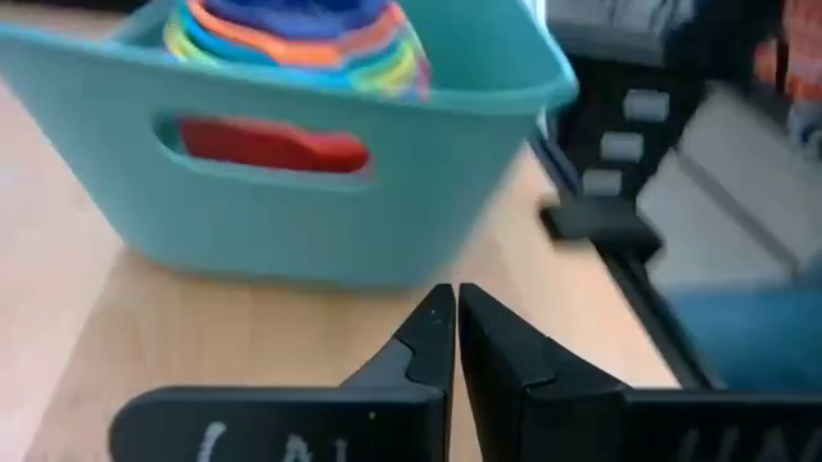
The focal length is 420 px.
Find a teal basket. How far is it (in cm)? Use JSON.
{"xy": [364, 229], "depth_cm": 11.7}
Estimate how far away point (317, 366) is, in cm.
12.4
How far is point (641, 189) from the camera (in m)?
0.453
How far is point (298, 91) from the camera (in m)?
0.083
